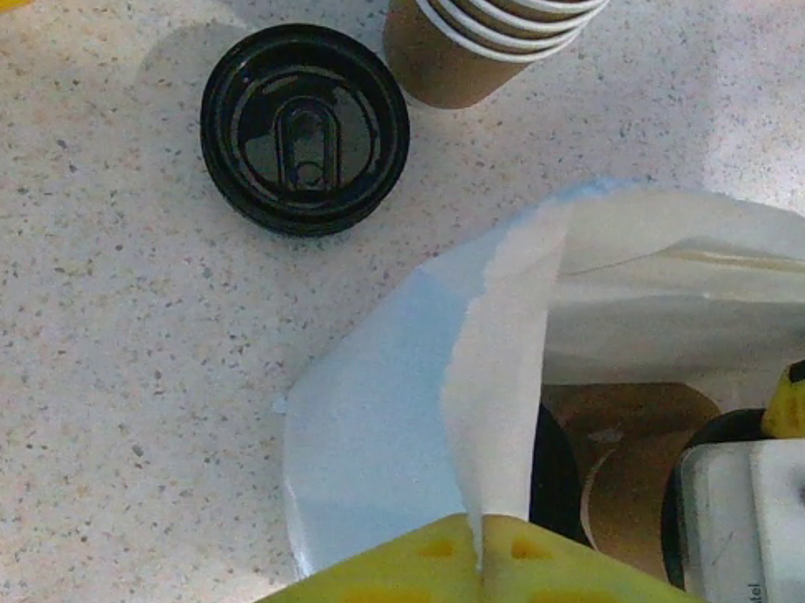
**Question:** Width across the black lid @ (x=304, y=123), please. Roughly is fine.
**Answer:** around 0.09m

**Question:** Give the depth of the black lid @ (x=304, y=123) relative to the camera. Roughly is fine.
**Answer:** around 0.30m

